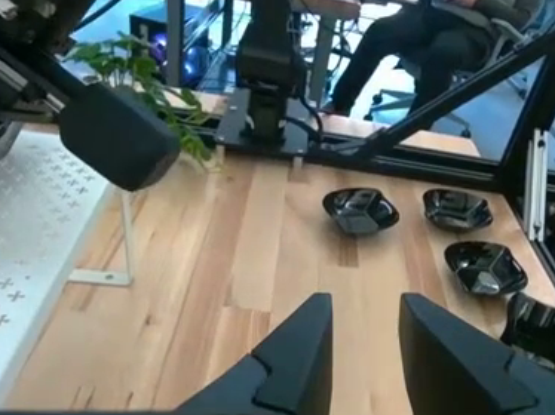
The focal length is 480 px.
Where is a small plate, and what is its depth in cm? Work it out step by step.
Position in the image: (485, 267)
Edge pixels: (450, 269), (521, 269)
Span in pixels = 521 − 450 = 71 px
Real span ≈ 7.9 cm
Depth = focal length × real span ÷ span in pixels = 480 × 7.9 ÷ 71 = 53.4 cm
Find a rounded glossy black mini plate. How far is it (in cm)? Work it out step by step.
Position in the image: (359, 208)
Edge pixels: (327, 211), (398, 211)
Span in pixels = 398 − 327 = 71 px
Real span ≈ 8.1 cm
Depth = focal length × real span ÷ span in pixels = 480 × 8.1 ÷ 71 = 54.8 cm
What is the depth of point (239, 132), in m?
0.67
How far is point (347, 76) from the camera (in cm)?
278.8
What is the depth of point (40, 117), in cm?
21.0
